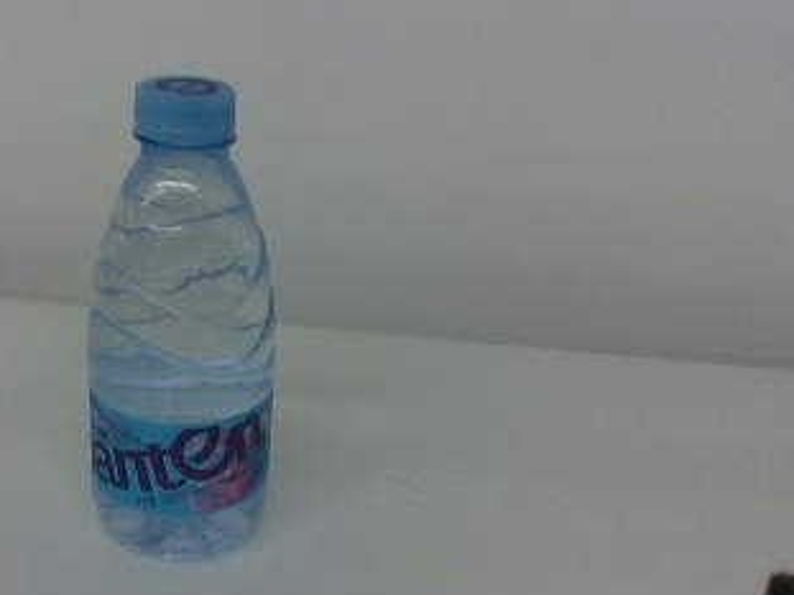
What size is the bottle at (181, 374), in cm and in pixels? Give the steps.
Physical span: about 16.2 cm
Opposite edges: (181, 77), (181, 557)
Apparent span = 557 - 77 = 480 px
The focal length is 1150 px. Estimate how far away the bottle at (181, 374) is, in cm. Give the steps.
Distance from the camera = focal length * physical span / apparent span = 1150 * 16.2 / 480 = 38.8 cm
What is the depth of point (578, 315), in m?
0.630
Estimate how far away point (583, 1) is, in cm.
54.9
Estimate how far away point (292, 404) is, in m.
0.518
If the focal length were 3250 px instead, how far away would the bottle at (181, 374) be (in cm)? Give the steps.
Distance from the camera = focal length * physical span / apparent span = 3250 * 16.2 / 480 = 109.7 cm
